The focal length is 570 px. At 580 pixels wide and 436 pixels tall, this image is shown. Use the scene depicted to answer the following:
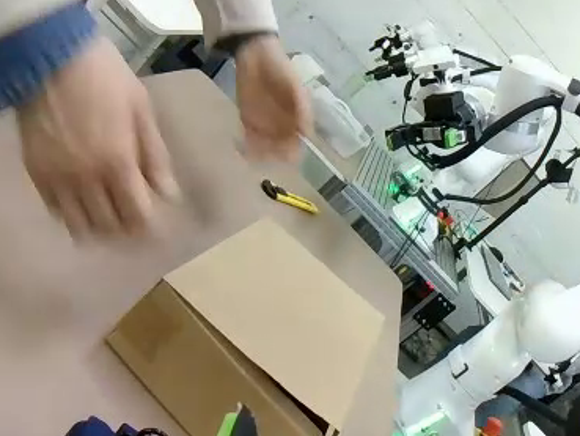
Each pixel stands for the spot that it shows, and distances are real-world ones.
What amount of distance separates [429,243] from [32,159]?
184.5 cm

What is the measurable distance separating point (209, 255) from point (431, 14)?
116.31 inches

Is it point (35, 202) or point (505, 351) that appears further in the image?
point (505, 351)

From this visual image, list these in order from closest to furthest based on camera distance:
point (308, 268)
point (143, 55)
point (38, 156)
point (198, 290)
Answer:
point (38, 156)
point (198, 290)
point (308, 268)
point (143, 55)

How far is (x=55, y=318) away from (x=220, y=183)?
423 mm

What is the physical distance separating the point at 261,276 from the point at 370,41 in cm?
288.4

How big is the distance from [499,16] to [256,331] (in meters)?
3.074

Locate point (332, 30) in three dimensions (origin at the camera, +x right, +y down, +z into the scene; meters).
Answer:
(0.224, -1.087, 3.183)

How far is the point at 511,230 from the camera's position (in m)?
3.446

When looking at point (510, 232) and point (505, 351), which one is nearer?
point (505, 351)

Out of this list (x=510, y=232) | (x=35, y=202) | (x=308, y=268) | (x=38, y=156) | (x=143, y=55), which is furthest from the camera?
(x=510, y=232)

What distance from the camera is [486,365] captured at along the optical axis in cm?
93.1

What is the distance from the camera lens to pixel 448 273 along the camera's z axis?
2.030m

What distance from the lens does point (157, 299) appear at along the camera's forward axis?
1.414 feet

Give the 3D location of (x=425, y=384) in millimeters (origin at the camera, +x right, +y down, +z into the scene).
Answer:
(244, 307, 994)

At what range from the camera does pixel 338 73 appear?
326.2cm

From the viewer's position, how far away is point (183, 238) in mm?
658

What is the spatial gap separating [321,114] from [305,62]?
0.377 metres

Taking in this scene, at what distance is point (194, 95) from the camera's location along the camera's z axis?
97.8 centimetres

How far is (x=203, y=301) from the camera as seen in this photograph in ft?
1.450

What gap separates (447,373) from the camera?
0.967m

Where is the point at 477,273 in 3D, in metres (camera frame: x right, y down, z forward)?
(0.725, 0.213, 2.122)

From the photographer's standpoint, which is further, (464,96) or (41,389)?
(464,96)
